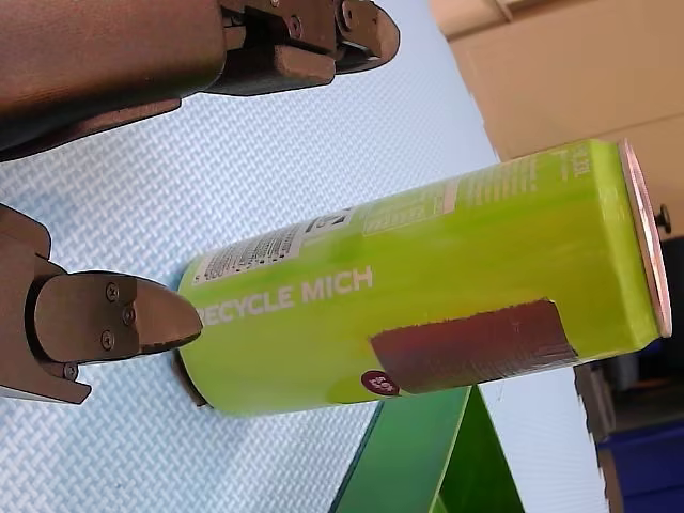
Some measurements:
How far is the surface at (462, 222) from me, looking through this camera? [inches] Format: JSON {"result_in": 6.7}
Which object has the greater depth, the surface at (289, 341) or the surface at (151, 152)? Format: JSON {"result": "surface at (151, 152)"}
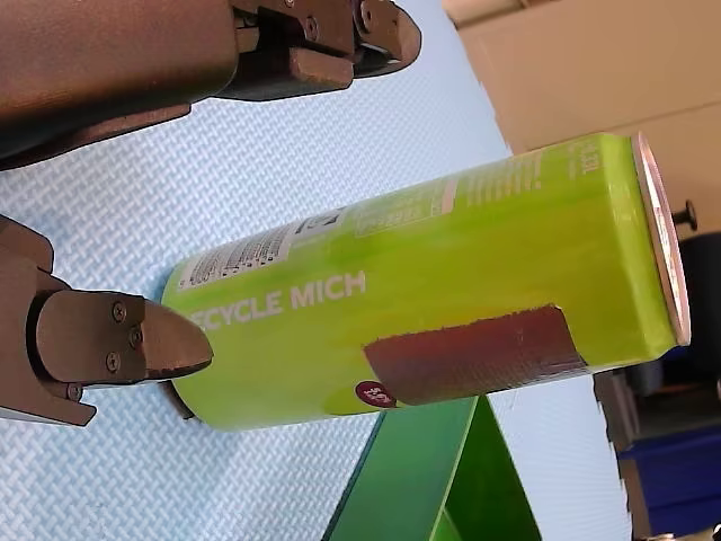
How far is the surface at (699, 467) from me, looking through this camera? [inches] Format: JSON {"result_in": 114.1}
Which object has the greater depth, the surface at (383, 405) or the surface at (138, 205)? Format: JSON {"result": "surface at (138, 205)"}
